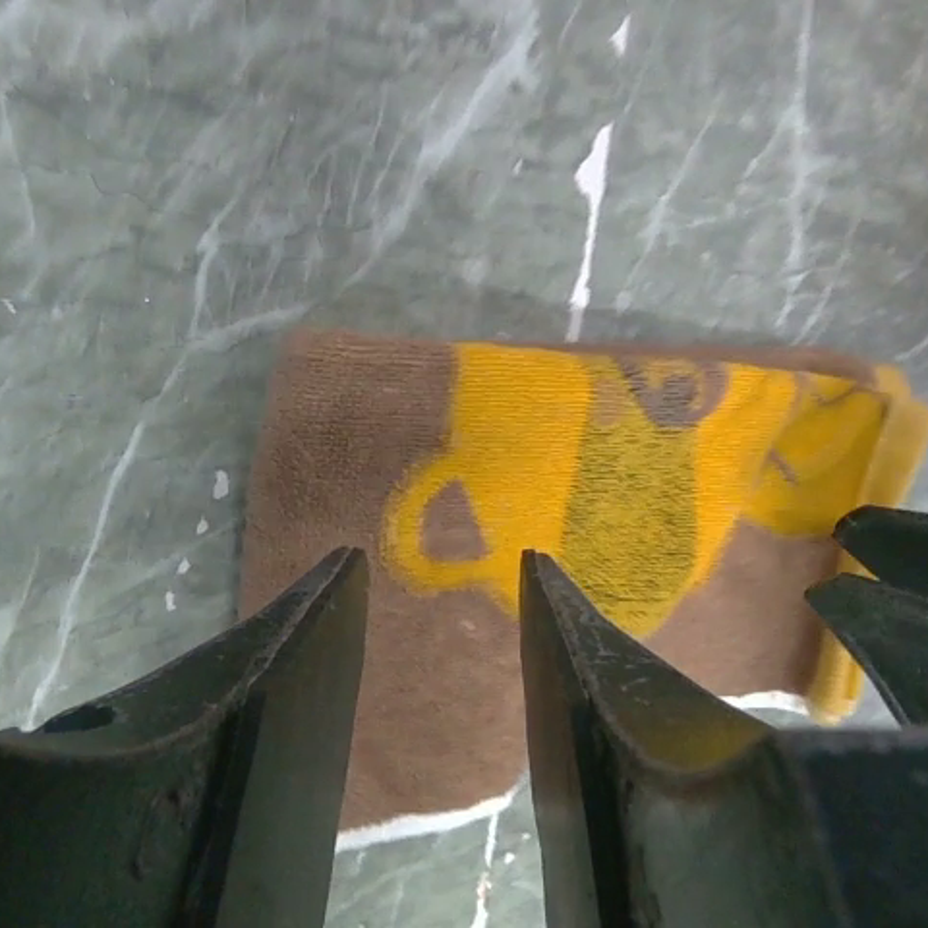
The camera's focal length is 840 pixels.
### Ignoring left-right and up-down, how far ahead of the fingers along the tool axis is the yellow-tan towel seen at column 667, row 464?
7.3 cm

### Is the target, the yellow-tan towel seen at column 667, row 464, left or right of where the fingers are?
right

